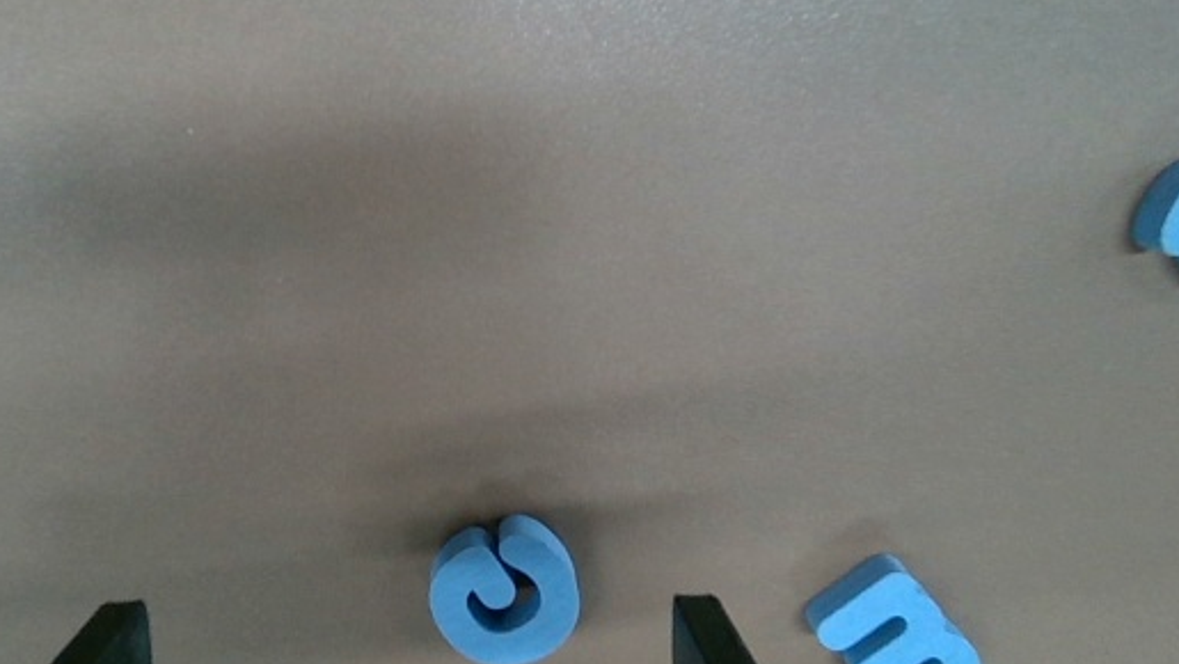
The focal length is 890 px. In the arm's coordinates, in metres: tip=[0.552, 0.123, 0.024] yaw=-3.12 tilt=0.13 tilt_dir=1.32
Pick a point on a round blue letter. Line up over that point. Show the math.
Round blue letter: pixel (507, 591)
Spot straight below the gripper: (424, 528)
Error right in the image ≈ 0.018 m
Error up in the image ≈ -0.011 m
Image right, in the arm's axes = (cos(yaw), sin(yaw)) = (cos(-3.12), sin(-3.12)) = (-1.000, -0.022)
Image up, in the arm's axes = (-sin(yaw), cos(yaw)) = (0.022, -1.000)
Move = error right × image right + error up × image up = 0.018 × (-1.000, -0.022) + (-0.011) × (0.022, -1.000) = (-0.018, 0.011) m
New position = tip + move = (0.552, 0.123) + (-0.018, 0.011) = (0.534, 0.134) m
Length of the move = √((-0.018)² + 0.011²) = 0.021 m
Lined up before the move (within 0.02 m)? 0.021 ≥ 0.02, so no
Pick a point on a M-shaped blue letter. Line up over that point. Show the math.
M-shaped blue letter: pixel (896, 639)
Spot straight below the gripper: (424, 528)
Error right in the image ≈ 0.103 m
Error up in the image ≈ -0.024 m
Image right, in the arm's axes = (cos(yaw), sin(yaw)) = (cos(-3.12), sin(-3.12)) = (-1.000, -0.022)
Image up, in the arm's axes = (-sin(yaw), cos(yaw)) = (0.022, -1.000)
Move = error right × image right + error up × image up = 0.103 × (-1.000, -0.022) + (-0.024) × (0.022, -1.000) = (-0.104, 0.022) m
New position = tip + move = (0.552, 0.123) + (-0.104, 0.022) = (0.448, 0.145) m
Length of the move = √((-0.104)² + 0.022²) = 0.106 m
Lined up before the move (within 0.02 m)? 0.106 ≥ 0.02, so no
